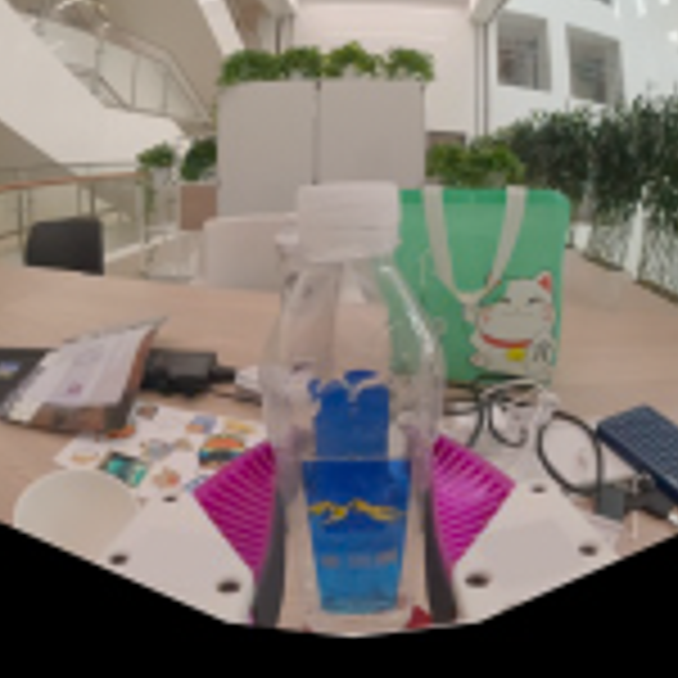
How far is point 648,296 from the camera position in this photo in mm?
2201

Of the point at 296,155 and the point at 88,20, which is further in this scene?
the point at 88,20

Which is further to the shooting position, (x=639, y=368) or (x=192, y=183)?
(x=192, y=183)

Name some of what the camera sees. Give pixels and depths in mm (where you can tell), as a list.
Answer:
- green-and-white bag [481,287]: 447 mm
- clear plastic water bottle [350,445]

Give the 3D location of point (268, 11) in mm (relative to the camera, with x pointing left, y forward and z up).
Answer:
(1439, 5460, 6091)

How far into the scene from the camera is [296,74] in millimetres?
2422

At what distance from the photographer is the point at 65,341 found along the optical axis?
0.552 meters

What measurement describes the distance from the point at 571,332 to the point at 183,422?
700 millimetres

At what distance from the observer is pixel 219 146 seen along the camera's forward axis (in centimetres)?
262.4

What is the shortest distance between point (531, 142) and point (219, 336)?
4.628 meters

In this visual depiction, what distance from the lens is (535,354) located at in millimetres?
463

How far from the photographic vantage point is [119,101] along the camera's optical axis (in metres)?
3.902

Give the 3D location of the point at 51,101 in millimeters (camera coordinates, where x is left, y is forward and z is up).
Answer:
(3120, 2714, 2313)

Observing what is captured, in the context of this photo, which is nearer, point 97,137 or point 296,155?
point 296,155

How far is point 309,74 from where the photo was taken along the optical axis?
2.413 metres

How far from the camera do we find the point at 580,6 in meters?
3.331

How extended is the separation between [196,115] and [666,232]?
21.994 feet

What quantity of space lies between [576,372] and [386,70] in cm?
273.4
